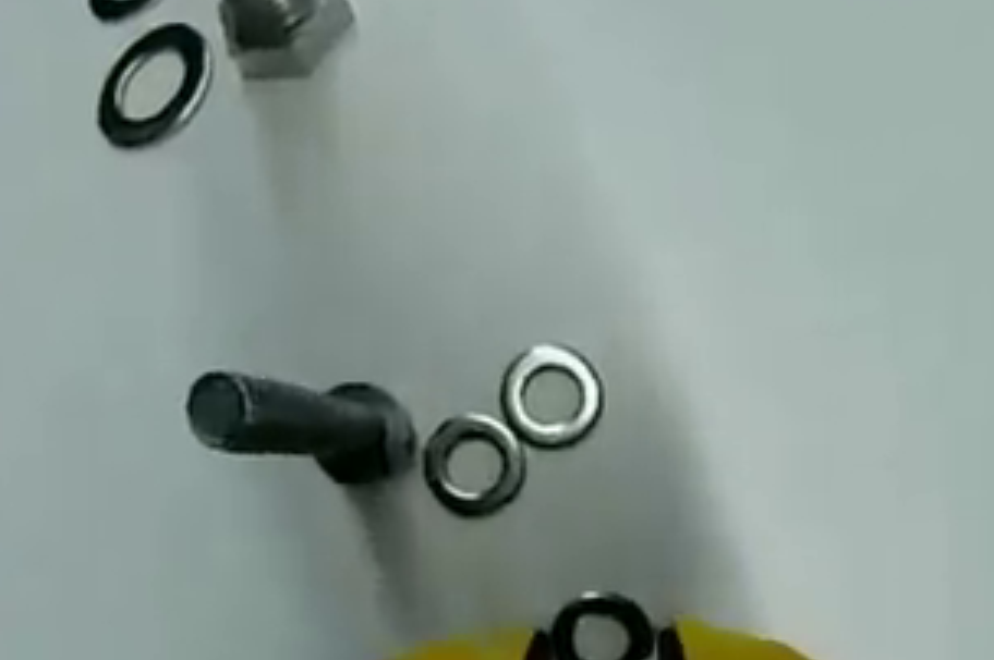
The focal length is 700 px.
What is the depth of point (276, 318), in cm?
13.5
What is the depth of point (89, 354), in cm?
13.4
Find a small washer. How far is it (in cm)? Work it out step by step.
Pixel: (472, 426)
Opposite edges: (475, 413), (475, 514)
Size in pixels = 514 - 413 = 101 px
Actual size ~ 1.9 cm
Depth = focal length * actual size / size in pixels = 700 * 1.9 / 101 = 13.2 cm
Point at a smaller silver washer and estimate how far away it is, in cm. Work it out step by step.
Pixel: (544, 361)
Opposite edges: (516, 431), (588, 359)
Size in pixels = sqrt((588 - 516)**2 + (431 - 359)**2) = 102 px
Actual size ~ 1.9 cm
Depth = focal length * actual size / size in pixels = 700 * 1.9 / 102 = 13.0 cm
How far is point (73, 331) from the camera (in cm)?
13.5
